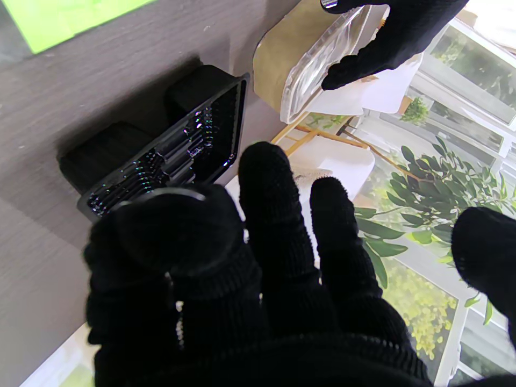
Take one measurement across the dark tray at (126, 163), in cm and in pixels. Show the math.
Physical span ≈ 15.5 cm
Edges: (78, 207), (244, 99)
Span in the image = √((244 - 78)² + (207 - 99)²) = 198 px
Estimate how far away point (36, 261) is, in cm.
22.3
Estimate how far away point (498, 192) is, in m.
0.607
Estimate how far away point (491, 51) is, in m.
0.723
